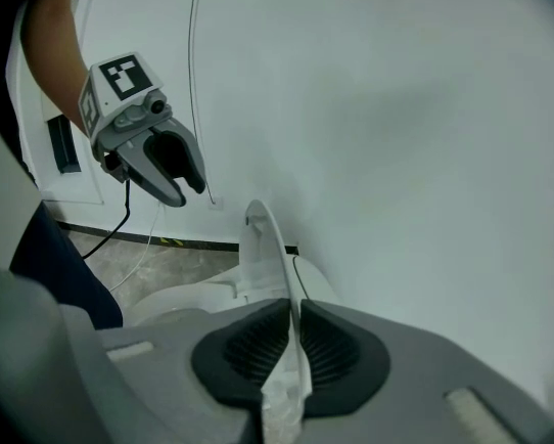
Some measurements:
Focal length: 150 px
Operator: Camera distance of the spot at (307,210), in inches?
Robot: 39.0 inches
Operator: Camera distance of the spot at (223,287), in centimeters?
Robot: 47.4 centimeters
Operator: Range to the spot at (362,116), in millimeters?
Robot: 523 millimeters
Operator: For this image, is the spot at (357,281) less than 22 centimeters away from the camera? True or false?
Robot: false
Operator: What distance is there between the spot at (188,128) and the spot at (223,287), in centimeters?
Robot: 72.2 centimeters
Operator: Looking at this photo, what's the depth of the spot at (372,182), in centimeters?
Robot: 47.2 centimeters
